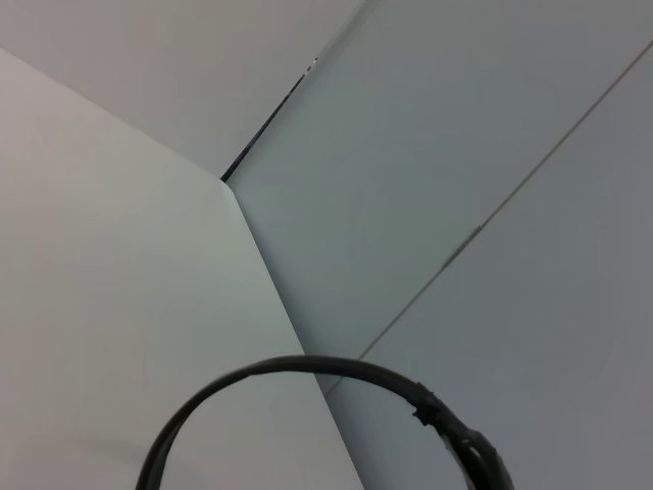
[INFO] farther target (pixel (313, 315), pixel (601, 466)): Pixel (313, 315)
[INFO] distance from camera to pixel (136, 285): 0.473 m
[INFO] pixel (29, 403) distance to camera: 0.313 m
[INFO] pixel (240, 444) depth estimate: 0.409 m
[INFO] estimated depth of pixel (412, 78): 0.646 m
